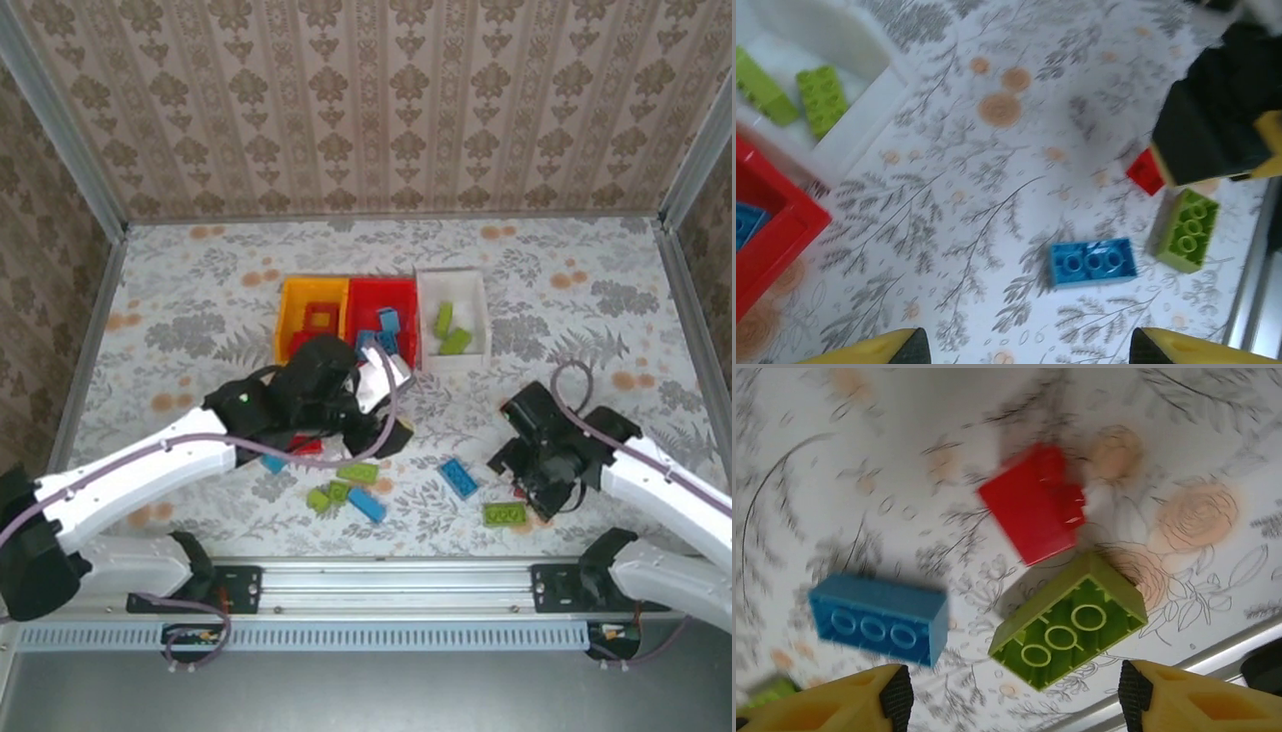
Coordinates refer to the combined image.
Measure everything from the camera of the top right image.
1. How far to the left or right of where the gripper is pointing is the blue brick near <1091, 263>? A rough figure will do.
Right 5 cm
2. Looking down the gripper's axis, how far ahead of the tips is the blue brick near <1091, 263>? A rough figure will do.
17 cm
